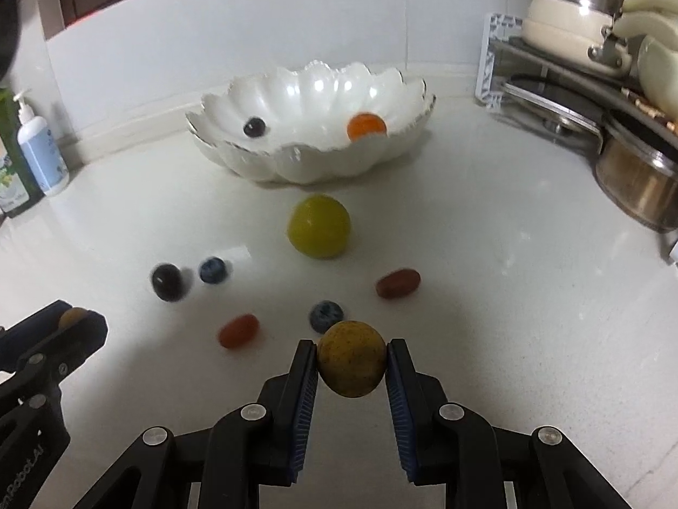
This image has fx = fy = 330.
I'm curious, is the yellow-green round fruit at x=351, y=352 wider than 0.04 m? Answer in JSON.
Answer: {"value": false}
On screen, relative to the small dark round berry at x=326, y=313, is the scalloped white bowl at x=306, y=108 up or down? Answer in JSON.
Answer: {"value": "up"}
Moving the small red oblong fruit at x=239, y=330 so it sits at the scalloped white bowl at x=306, y=108: farther from the camera, or closer to the camera? Answer in JSON.
Answer: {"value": "farther"}
